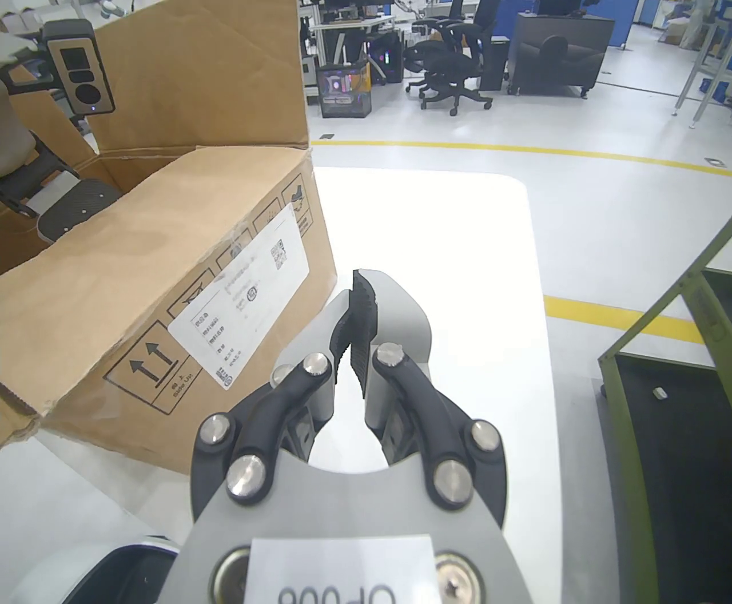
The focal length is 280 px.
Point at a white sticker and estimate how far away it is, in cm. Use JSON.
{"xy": [225, 324], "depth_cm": 17.7}
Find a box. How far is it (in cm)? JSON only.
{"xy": [204, 139], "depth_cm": 26.2}
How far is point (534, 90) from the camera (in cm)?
263.8
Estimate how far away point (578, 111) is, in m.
2.235
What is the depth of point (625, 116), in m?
2.089
